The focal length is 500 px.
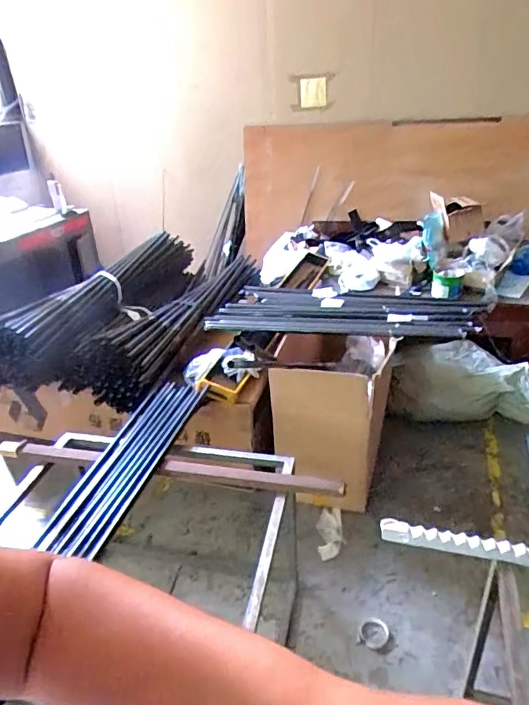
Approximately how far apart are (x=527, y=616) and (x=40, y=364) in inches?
65.65

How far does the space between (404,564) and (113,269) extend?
1.72 meters

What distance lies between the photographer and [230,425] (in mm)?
1729

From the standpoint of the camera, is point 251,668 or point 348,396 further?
point 348,396

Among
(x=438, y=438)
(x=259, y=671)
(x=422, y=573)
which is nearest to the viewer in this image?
(x=259, y=671)

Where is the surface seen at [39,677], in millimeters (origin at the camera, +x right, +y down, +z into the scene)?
(-133, 192, 299)

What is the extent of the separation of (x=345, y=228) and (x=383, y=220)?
0.30 metres

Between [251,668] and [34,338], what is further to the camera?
[34,338]

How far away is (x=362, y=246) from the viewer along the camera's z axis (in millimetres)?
2358

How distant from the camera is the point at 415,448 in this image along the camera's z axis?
6.435 feet

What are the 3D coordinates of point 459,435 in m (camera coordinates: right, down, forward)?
(0.768, 0.328, 1.980)

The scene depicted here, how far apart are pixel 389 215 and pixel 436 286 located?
67.0 cm

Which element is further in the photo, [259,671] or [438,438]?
[438,438]

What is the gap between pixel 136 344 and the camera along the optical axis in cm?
169.4

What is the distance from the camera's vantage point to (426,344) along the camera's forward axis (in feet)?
7.30

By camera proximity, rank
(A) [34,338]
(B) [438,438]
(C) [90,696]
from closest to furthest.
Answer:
(C) [90,696] → (A) [34,338] → (B) [438,438]

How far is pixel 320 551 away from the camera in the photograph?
1.66 m

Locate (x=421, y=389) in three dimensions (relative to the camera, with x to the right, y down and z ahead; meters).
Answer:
(0.657, 0.153, 2.104)

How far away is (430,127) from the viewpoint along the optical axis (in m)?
2.19

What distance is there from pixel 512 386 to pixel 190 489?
1305 mm

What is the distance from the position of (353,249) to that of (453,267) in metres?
0.48

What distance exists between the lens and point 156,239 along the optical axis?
2.39m

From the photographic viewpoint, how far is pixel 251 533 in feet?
5.99
